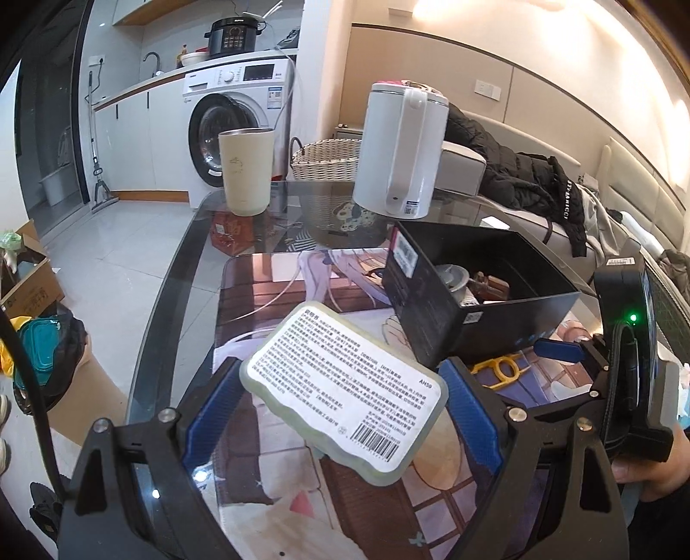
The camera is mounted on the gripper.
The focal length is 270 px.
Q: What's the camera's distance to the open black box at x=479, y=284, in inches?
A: 10.3 in, roughly.
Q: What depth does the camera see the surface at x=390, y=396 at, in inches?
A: 3.7 in from the camera.
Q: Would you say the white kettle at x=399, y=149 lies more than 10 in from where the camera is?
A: Yes.
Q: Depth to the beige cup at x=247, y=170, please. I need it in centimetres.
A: Roughly 32.7 cm from the viewpoint.
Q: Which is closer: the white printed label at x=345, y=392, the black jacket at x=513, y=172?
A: The white printed label, by the look of it.
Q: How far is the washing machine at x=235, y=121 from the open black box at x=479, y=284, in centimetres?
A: Approximately 112.3 cm.
